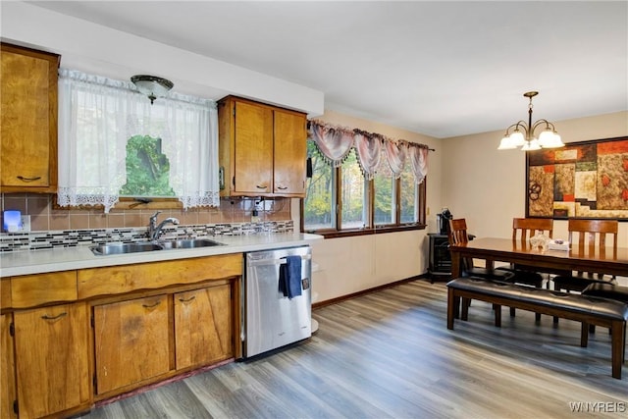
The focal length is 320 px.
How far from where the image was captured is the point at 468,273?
3.50 metres

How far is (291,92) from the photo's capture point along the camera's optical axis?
9.97 ft

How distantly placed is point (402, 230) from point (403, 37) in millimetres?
3112

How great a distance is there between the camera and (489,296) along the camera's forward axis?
290 cm

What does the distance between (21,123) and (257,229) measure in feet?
6.33

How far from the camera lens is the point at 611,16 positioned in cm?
193

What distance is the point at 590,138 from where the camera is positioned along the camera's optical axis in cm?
408

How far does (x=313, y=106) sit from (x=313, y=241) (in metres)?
1.37

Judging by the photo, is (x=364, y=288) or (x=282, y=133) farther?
(x=364, y=288)

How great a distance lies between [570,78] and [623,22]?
39.3 inches

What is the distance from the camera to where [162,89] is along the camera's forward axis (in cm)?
239

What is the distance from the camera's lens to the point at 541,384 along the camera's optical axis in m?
2.22

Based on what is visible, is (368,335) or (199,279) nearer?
(199,279)

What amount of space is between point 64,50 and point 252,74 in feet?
4.28

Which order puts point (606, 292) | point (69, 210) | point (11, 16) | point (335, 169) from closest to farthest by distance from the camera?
point (11, 16) → point (69, 210) → point (606, 292) → point (335, 169)

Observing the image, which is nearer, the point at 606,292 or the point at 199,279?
the point at 199,279

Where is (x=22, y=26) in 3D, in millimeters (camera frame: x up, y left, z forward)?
(1042, 1658, 1810)

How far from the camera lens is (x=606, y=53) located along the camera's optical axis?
7.90 ft

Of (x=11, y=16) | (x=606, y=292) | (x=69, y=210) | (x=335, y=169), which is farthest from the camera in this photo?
(x=335, y=169)

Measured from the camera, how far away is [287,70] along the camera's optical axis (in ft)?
9.05

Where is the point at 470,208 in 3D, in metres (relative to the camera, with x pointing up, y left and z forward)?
(0.02, -2.56, 5.21)

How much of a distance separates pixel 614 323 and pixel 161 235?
3.49 meters

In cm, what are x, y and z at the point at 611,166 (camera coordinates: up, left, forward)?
(53, -365, 391)
